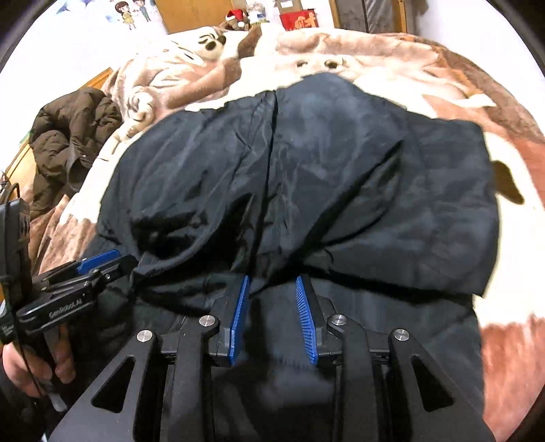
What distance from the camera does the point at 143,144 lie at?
21.8 centimetres

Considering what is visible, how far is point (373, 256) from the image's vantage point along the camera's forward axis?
113 millimetres

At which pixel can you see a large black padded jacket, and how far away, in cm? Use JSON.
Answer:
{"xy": [307, 170], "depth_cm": 12.0}

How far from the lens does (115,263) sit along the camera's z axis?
15.2 cm

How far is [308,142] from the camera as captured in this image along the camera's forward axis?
126 mm

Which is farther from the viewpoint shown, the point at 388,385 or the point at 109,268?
the point at 109,268

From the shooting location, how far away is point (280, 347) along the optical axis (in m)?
0.115

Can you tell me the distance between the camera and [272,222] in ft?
0.409

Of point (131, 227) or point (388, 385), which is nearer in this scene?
point (388, 385)

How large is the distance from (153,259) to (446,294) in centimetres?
21.8

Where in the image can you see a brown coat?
(71, 135)

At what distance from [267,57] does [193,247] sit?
0.577 metres

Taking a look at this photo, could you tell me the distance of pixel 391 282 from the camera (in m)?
0.108

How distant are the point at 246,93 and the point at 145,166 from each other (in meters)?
0.338

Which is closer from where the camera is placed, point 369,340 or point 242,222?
point 369,340

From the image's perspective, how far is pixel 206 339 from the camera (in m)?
0.067

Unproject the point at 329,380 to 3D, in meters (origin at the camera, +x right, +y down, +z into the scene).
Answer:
(0.034, 0.089, 0.094)

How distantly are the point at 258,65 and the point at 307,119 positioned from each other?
1.545ft

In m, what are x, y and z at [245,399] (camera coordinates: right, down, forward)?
(-0.016, 0.106, 0.096)
